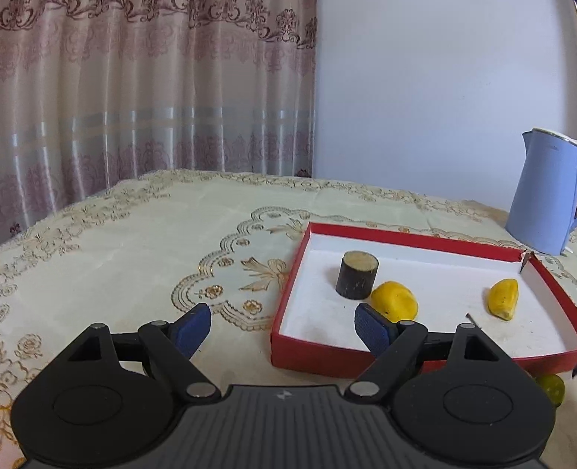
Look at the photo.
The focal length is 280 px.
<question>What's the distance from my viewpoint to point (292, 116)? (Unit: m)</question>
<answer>~1.267 metres.</answer>
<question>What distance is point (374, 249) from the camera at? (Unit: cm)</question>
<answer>~32.4 centimetres.</answer>
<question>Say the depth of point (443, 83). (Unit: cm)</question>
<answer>~95.0 centimetres.</answer>
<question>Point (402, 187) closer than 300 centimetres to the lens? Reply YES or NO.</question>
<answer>YES.</answer>
